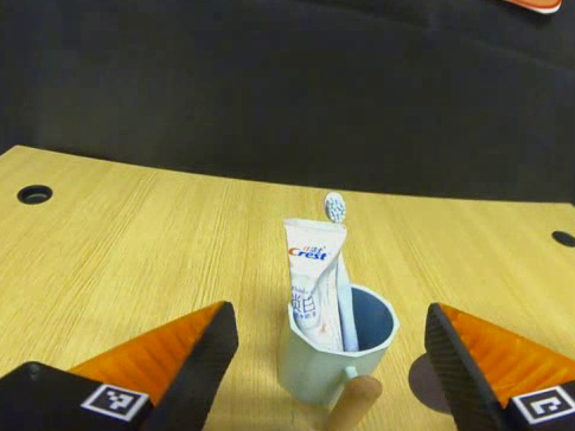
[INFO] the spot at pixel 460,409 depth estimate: 100 mm
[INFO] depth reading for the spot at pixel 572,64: 450 mm
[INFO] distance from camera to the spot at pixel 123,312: 360 mm
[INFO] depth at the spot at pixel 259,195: 609 mm
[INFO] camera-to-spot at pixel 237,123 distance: 566 mm
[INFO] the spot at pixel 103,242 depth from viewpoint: 448 mm
